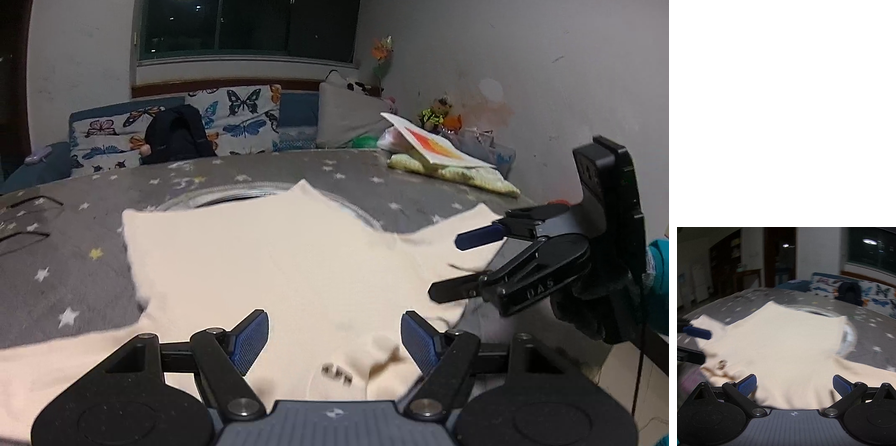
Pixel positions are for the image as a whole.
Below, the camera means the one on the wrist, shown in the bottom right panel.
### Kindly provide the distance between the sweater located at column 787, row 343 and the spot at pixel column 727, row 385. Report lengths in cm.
17.8 cm.

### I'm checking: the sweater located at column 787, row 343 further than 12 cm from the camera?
Yes.

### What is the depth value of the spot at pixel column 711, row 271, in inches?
148.9 in.

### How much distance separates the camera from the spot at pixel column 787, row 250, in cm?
346.6 cm.

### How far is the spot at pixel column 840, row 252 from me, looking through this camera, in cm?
155.2 cm.

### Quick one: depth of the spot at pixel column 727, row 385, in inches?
3.4 in.

